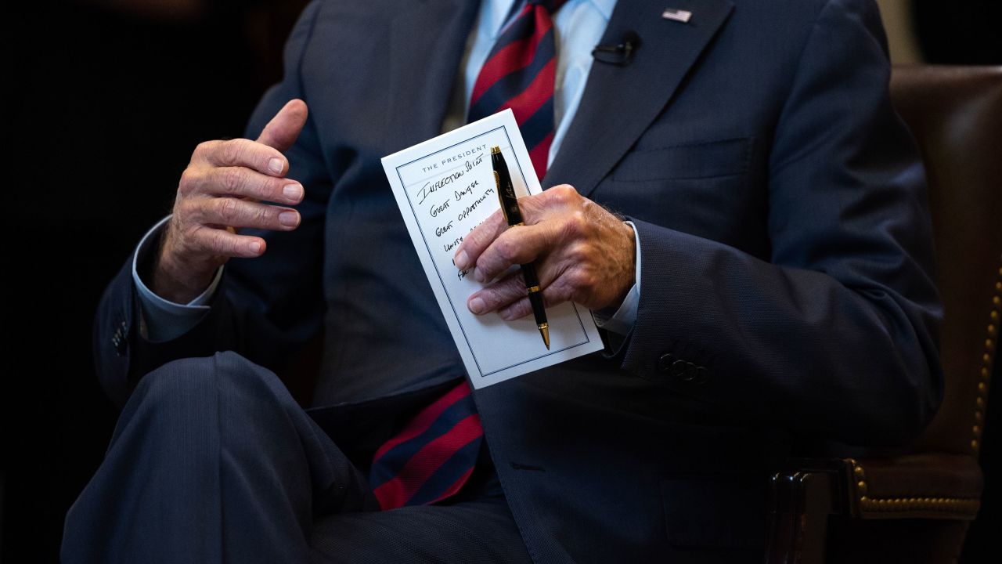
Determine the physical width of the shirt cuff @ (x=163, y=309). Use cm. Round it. About 8 cm, judging by the image.
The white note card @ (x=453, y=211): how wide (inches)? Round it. Approximately 4 in.
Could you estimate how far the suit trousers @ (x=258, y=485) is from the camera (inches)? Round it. I'd estimate 35 in.
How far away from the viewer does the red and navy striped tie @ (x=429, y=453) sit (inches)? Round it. That's 44 in.
